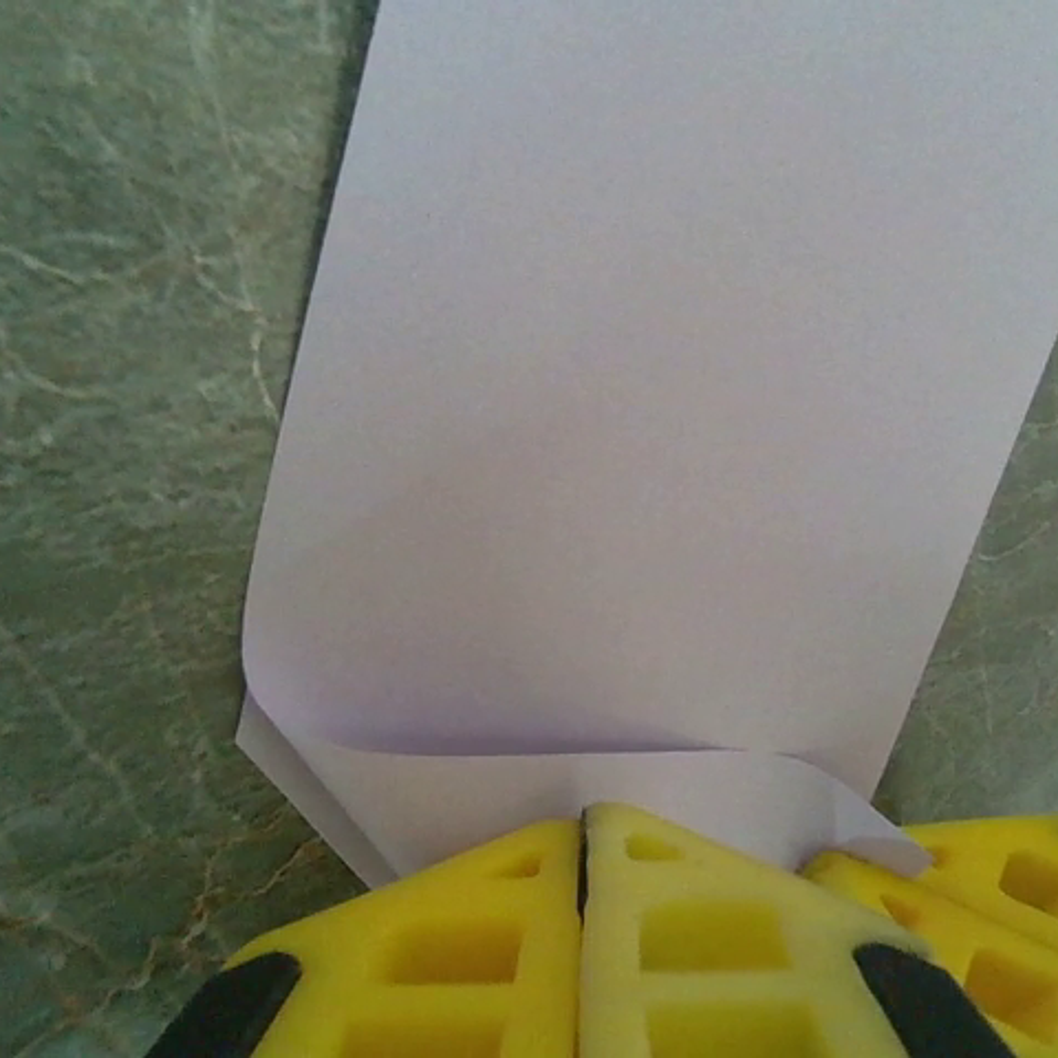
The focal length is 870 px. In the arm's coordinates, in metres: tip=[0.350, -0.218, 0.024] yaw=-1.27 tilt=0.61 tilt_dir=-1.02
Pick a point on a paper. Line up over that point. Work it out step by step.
Paper: at (693, 287)
Spot straight below the gripper: (553, 813)
Gap right in the picture ≈ 0.021 m
Gap up in the picture ≈ 0.057 m
Picture right, in the arm's axes = (cos(yaw), sin(yaw)) = (cos(-1.27), sin(-1.27)) = (0.296, -0.955)
Picture up, in the arm's axes = (-sin(yaw), cos(yaw)) = (0.955, 0.296)
Move = gap right × picture right + gap up × picture up = 0.021 × (0.296, -0.955) + 0.057 × (0.955, 0.296) = (0.061, -0.003) m
Goal = tip + move = (0.350, -0.218) + (0.061, -0.003) = (0.411, -0.221) m
Length of the move = √(0.061² + (-0.003)²) = 0.061 m
Already lined up (within 0.02 m)? 0.061 ≥ 0.02, so no
